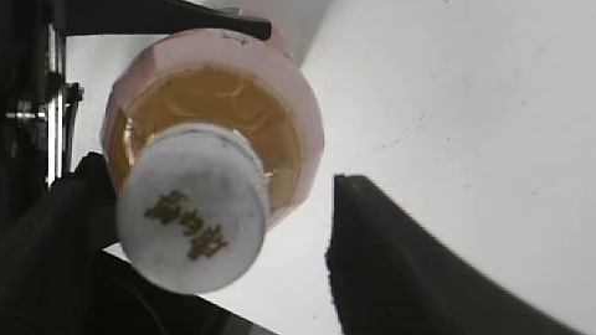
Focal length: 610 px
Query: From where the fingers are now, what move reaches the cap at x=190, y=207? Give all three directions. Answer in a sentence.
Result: The TCP reaches the cap at x=190, y=207 after a tool-frame translation of 0.1 inches left, 0.3 inches up and 0.3 inches back.
